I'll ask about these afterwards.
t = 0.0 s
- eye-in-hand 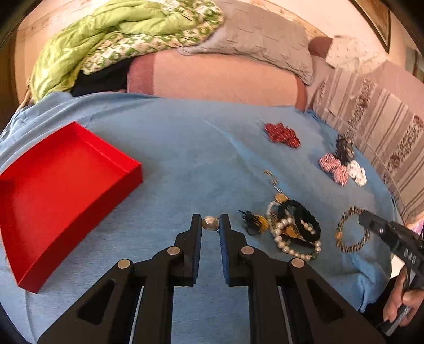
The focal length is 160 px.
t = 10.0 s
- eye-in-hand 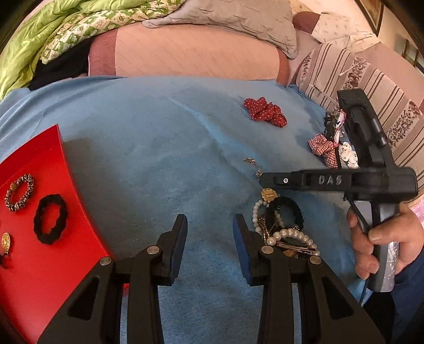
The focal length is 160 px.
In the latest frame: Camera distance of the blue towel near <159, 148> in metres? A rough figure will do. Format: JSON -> {"result_m": 0.21}
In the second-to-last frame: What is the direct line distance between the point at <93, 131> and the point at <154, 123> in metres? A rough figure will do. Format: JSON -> {"result_m": 0.15}
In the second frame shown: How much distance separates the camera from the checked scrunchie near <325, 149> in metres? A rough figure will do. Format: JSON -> {"result_m": 0.28}
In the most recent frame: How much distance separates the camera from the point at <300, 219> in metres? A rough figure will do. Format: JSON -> {"result_m": 0.18}
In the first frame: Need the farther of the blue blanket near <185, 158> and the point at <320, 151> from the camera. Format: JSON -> {"result": "point at <320, 151>"}
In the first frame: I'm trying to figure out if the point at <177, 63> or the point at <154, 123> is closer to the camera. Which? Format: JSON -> {"result": "point at <154, 123>"}
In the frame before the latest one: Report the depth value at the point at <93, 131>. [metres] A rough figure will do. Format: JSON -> {"result_m": 0.29}
